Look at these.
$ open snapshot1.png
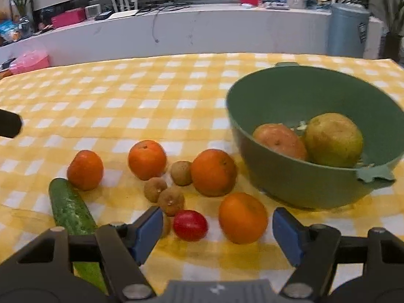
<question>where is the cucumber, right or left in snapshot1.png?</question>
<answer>left</answer>
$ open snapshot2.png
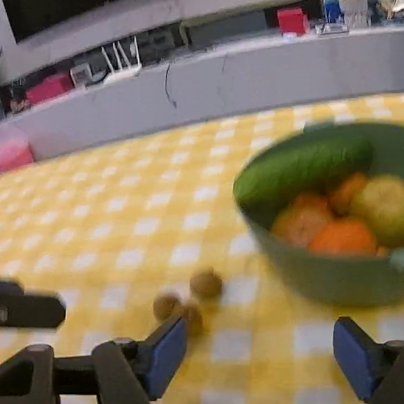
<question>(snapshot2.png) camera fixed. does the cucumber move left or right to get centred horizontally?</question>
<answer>left</answer>
